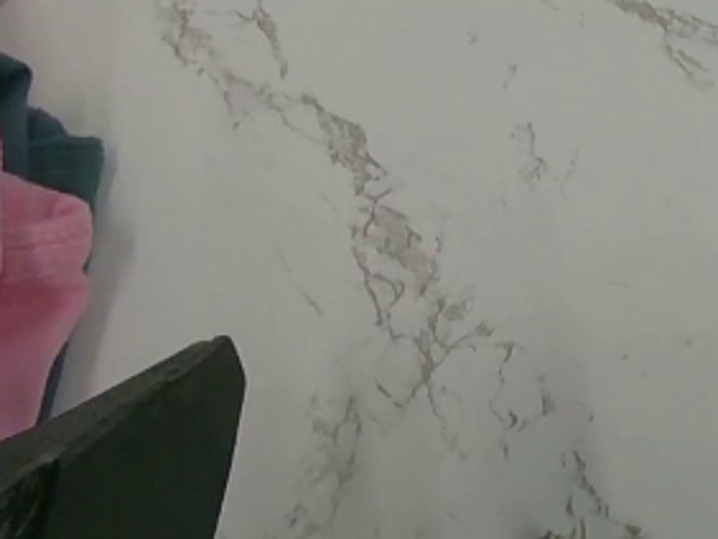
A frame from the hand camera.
How far apart, point to point, are the surface at 161,151 and the surface at 278,436? Round it.
=> 9 cm.
How far apart, point to point, are the surface at 128,408 and the surface at 597,113? Round it.
=> 18 cm.
How far apart, point to point, are the surface at 57,194 and the surface at 612,321? Round it.
=> 13 cm.
the depth at the surface at 57,194? Round it.
=> 24 cm.
